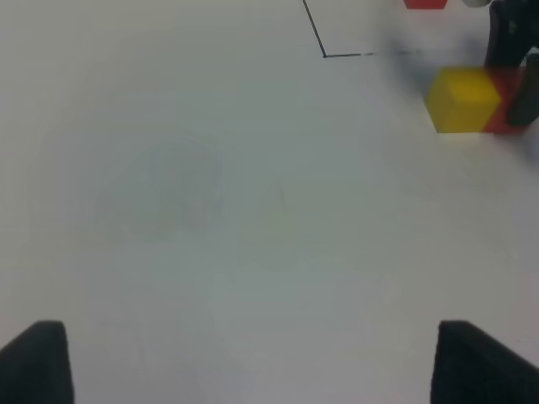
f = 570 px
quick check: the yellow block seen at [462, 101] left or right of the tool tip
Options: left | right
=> right
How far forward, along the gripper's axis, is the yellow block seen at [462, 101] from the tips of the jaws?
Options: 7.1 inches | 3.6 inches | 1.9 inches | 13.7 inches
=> 13.7 inches
